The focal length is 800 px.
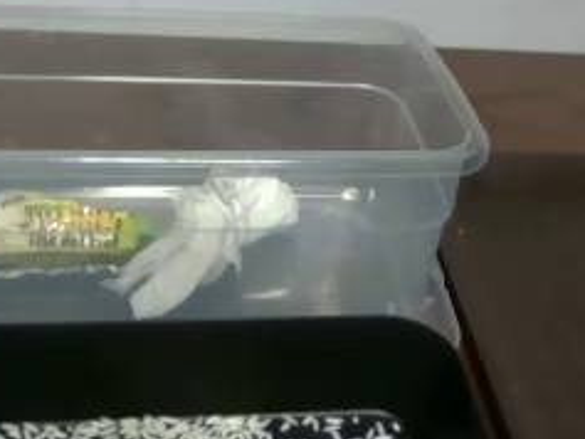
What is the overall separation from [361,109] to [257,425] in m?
0.162

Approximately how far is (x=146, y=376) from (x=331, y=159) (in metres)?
0.102

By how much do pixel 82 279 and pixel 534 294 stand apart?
0.203 meters

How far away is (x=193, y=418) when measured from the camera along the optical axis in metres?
0.300

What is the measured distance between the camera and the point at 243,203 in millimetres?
279

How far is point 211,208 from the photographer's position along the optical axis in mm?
278

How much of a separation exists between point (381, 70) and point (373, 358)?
14.2 cm

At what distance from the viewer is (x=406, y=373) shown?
0.295 m

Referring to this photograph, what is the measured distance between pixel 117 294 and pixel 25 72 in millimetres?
132

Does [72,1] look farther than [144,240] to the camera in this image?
Yes

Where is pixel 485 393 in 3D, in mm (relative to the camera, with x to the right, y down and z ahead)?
(77, 69, 319)

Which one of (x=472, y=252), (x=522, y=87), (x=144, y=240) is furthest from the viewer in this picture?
(x=522, y=87)

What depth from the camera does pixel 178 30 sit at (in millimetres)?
371

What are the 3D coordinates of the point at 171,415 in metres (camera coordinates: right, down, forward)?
(-0.044, 0.071, 0.300)

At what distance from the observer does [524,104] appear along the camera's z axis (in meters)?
0.539

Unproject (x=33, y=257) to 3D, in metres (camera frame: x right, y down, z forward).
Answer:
(-0.090, 0.013, 0.283)

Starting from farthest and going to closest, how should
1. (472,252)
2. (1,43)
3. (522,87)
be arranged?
1. (522,87)
2. (472,252)
3. (1,43)

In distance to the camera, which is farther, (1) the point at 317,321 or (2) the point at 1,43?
(2) the point at 1,43

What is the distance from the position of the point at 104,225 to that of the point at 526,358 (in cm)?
18.1

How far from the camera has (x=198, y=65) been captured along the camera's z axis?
14.85 inches

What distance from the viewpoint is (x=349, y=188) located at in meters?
0.280

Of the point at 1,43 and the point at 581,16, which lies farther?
the point at 581,16

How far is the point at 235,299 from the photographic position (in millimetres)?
306
